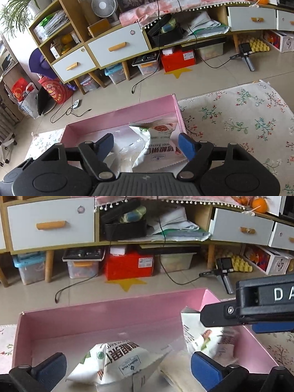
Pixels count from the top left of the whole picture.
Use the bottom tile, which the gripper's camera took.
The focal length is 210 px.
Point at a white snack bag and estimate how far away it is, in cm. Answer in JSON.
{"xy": [120, 367], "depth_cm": 17.1}
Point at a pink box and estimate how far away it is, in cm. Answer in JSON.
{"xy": [84, 317], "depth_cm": 24.7}
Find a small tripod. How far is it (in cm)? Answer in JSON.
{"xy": [224, 270], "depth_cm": 92.5}
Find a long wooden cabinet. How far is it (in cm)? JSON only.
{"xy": [51, 222], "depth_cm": 75.5}
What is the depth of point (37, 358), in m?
0.22
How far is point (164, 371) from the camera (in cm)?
20.3
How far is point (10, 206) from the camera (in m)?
0.67
